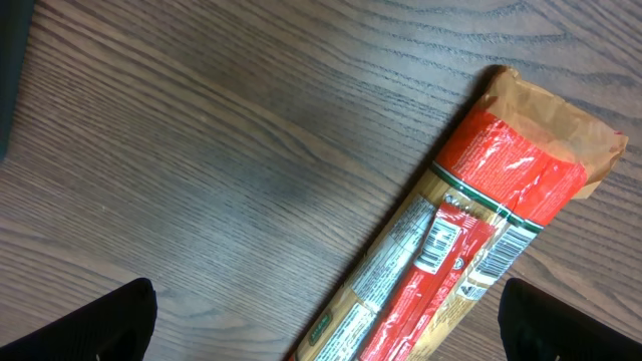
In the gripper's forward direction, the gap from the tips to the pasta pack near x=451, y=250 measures 8 centimetres.
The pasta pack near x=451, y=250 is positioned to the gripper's right.
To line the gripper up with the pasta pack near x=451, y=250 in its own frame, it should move 8 centimetres right and 5 centimetres down.
